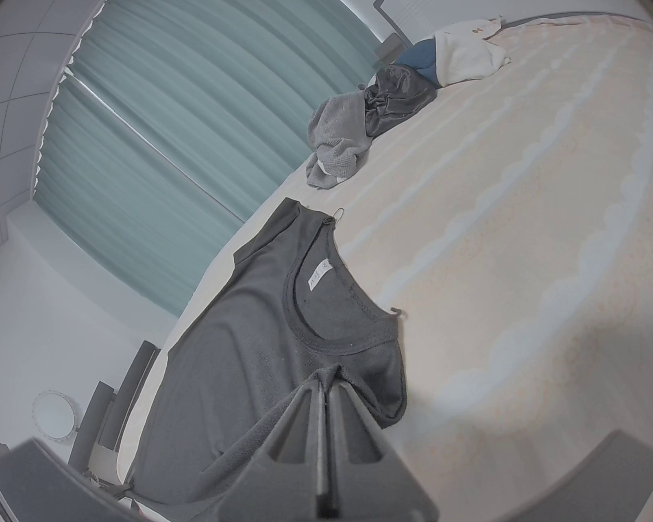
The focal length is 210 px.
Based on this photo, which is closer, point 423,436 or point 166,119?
point 423,436

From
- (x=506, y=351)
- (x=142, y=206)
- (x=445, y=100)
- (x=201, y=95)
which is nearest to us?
(x=506, y=351)

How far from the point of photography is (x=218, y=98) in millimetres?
1154

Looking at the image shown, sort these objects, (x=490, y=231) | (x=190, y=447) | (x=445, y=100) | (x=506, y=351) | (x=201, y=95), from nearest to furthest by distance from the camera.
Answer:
(x=506, y=351) → (x=490, y=231) → (x=190, y=447) → (x=445, y=100) → (x=201, y=95)

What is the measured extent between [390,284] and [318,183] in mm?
301

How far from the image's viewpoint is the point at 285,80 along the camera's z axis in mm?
1160

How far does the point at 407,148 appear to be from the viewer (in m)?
0.26

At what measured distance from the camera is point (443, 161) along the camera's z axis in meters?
0.18

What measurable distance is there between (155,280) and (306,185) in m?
2.34

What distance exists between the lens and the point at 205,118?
1211 mm

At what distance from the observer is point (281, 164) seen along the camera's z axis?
147.1 cm

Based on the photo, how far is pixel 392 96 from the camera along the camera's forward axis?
1.142 feet

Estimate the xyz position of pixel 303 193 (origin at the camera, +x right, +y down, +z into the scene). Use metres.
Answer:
(-0.057, -0.171, 0.521)

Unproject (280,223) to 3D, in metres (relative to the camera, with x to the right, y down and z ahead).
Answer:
(-0.085, -0.071, 0.388)

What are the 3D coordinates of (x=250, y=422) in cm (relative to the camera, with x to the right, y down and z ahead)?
(-5.8, 12.4, 13.0)

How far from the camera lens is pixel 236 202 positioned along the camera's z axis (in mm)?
1586

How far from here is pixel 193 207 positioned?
5.161 ft

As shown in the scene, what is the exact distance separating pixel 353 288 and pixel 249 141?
5.236 ft

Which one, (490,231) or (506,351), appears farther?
(490,231)

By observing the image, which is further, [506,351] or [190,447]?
[190,447]

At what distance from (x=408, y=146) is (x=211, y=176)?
1.64 meters

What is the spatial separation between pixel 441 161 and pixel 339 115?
0.27 metres

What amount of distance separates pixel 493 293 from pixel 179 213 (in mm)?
2073
